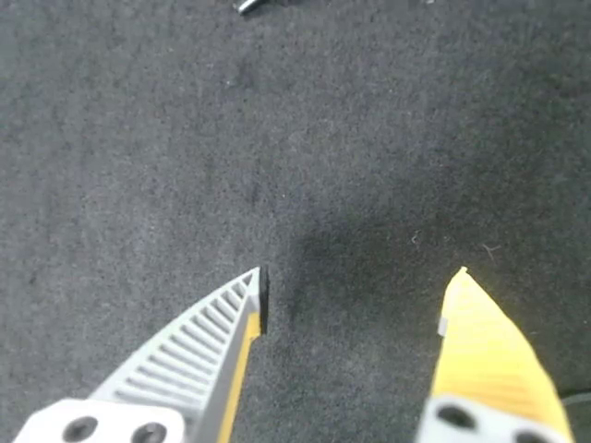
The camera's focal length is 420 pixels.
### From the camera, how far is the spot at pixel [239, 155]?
140 millimeters

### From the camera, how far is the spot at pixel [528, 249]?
141 millimeters

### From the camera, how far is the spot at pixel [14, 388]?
153 millimeters

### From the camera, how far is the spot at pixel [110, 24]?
136 millimeters

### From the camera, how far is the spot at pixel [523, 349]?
90 millimeters

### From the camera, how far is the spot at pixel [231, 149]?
140 millimeters

